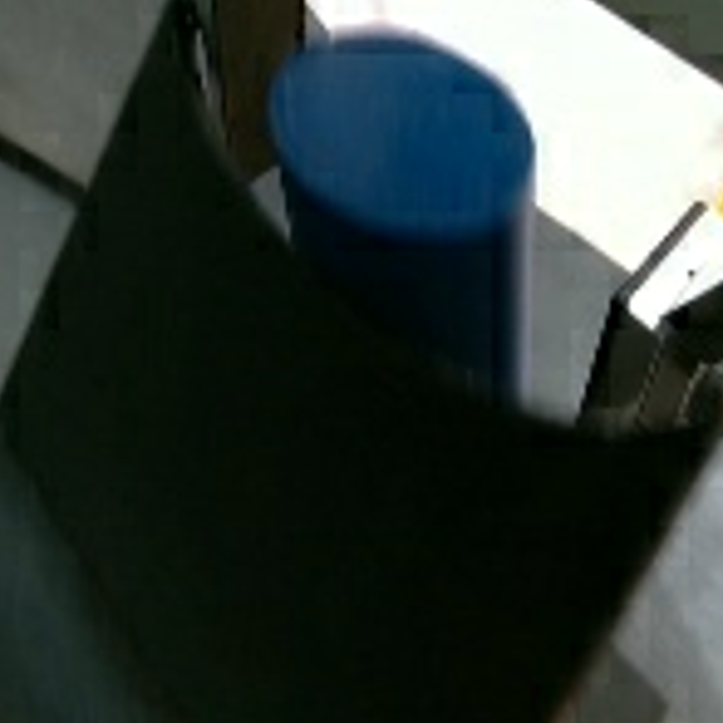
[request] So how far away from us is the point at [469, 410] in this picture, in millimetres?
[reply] It's roughly 106 mm from the lens.
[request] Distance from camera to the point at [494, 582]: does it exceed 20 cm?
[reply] No
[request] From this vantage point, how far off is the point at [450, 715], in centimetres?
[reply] It's about 10.0 cm away.
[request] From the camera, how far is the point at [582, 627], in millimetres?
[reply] Roughly 94 mm from the viewpoint.
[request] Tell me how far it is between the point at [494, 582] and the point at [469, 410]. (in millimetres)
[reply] They're about 18 mm apart.
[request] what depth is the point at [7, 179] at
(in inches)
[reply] Roughly 13.3 in from the viewpoint.
